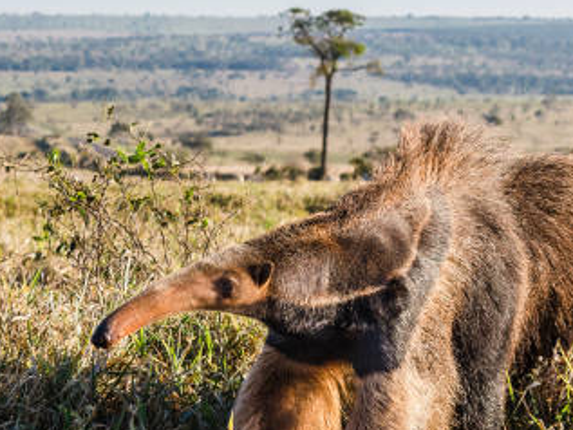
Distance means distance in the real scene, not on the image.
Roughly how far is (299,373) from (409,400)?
1.34 feet

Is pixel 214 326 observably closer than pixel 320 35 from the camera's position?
Yes

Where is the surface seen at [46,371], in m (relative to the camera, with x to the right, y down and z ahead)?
(-0.95, 0.62, 3.57)

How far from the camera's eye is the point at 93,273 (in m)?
5.04

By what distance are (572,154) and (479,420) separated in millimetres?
1459

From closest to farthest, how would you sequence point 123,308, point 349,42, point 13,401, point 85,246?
point 123,308
point 13,401
point 85,246
point 349,42

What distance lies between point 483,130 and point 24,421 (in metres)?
2.12

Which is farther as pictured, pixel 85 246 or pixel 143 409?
pixel 85 246

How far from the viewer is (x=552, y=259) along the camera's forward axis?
3449 millimetres

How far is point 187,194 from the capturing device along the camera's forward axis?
5.27 metres

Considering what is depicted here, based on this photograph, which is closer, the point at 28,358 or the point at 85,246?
the point at 28,358

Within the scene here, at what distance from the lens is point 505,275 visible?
309 centimetres

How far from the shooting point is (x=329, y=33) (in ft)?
106

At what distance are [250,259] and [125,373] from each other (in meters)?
1.32

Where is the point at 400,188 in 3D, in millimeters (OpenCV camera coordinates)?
(402, -93, 3114)

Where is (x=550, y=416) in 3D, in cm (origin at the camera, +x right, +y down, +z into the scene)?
(104, 79, 350)

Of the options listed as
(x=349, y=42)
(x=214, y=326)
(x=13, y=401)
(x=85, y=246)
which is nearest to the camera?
(x=13, y=401)

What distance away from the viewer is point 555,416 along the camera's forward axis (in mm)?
3435

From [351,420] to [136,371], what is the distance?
1.27 metres

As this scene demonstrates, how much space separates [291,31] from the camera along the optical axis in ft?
106

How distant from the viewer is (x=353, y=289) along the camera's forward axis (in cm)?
261

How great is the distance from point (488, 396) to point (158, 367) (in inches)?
55.0

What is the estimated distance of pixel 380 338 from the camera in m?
2.64
